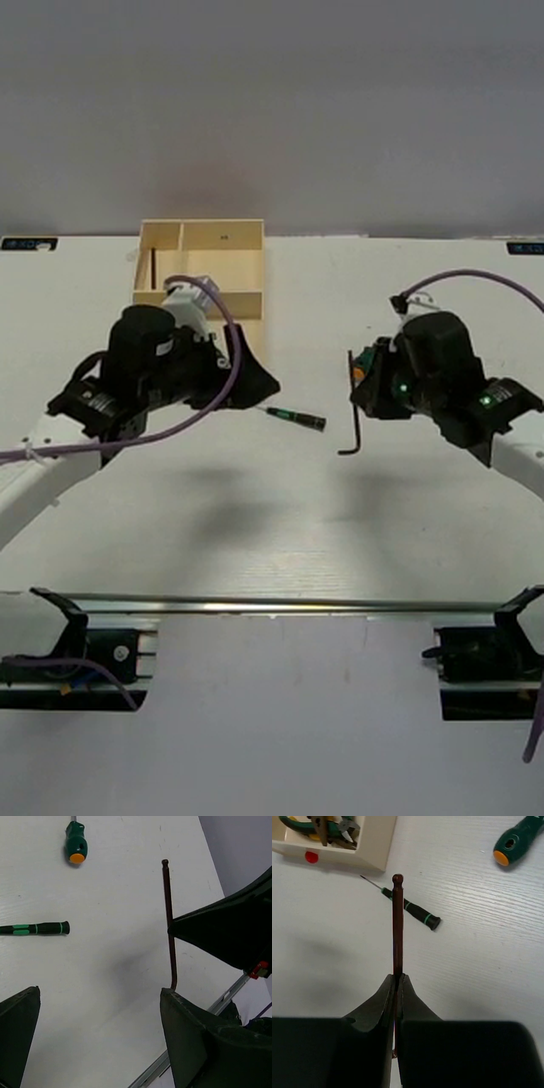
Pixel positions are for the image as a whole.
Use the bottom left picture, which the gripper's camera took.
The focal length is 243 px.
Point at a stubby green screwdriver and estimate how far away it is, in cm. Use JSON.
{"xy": [76, 843], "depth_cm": 35.1}
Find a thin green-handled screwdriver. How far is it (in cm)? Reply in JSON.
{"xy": [31, 928], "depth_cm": 32.1}
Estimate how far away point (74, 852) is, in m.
0.35
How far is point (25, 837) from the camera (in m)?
0.34
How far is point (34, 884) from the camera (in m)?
0.34
